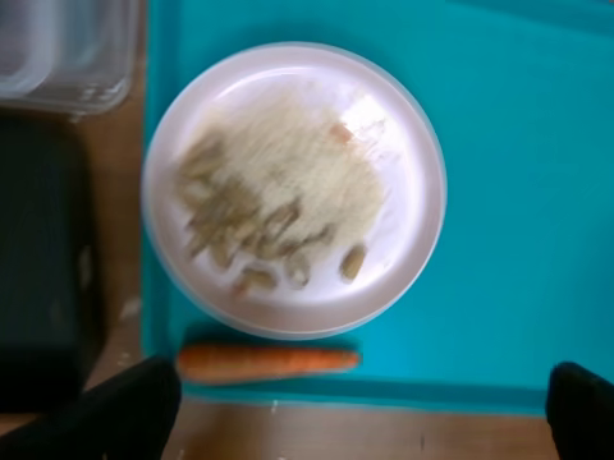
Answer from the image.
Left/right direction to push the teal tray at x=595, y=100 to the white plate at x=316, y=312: left.
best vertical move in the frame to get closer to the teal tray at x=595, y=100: up
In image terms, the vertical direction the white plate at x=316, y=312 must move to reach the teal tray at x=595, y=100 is up.
